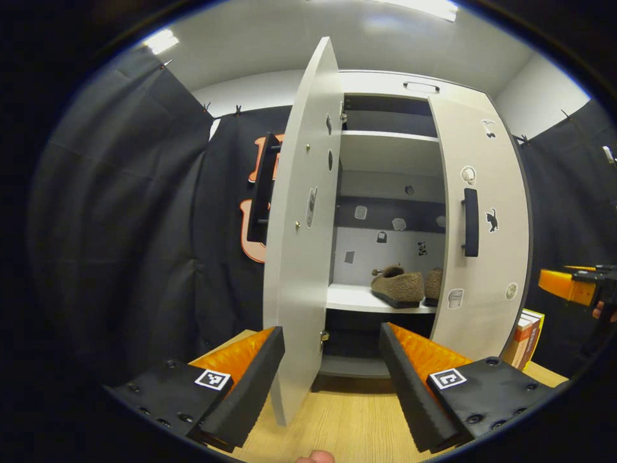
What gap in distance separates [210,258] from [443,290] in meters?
0.989

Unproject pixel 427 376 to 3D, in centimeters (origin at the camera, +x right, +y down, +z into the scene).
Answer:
(5.1, 7.5, 5.8)

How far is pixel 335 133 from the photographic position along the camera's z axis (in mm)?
386

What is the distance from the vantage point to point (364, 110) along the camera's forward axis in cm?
53.5

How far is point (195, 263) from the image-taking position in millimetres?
901

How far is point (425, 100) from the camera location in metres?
0.402

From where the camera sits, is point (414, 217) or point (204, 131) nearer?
point (414, 217)

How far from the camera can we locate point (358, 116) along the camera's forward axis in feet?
1.871

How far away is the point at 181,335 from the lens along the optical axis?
2.465ft

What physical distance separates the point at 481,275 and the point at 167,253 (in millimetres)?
1096

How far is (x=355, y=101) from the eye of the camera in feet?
1.615

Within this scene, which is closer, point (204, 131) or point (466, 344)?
point (466, 344)

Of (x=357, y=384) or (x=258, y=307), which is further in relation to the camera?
(x=258, y=307)

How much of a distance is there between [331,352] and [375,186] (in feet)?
2.068

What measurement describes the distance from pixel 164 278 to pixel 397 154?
3.445ft

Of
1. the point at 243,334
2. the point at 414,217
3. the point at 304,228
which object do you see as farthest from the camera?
the point at 243,334

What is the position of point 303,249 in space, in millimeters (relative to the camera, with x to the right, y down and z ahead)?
(-7, 23, 237)

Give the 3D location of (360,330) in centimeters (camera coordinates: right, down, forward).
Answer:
(17.4, 39.4, 62.3)

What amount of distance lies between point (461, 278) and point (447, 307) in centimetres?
7.4

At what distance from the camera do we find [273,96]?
0.963 metres

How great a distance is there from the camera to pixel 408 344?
9.6cm

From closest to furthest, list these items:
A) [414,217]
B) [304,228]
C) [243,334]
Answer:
[304,228] < [414,217] < [243,334]

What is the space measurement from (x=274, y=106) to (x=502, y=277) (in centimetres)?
129.2
